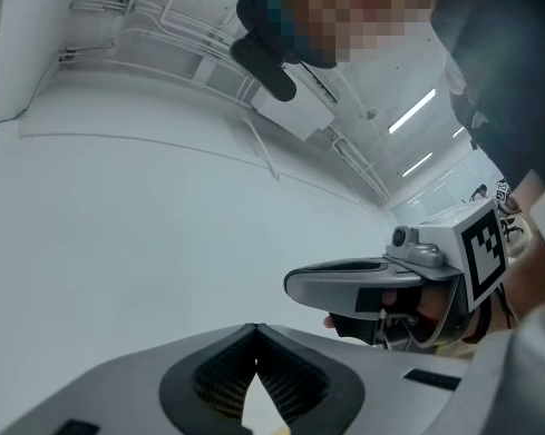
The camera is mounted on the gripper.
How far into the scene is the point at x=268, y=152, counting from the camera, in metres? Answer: 1.604 m
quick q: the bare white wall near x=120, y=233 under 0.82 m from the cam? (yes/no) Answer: yes
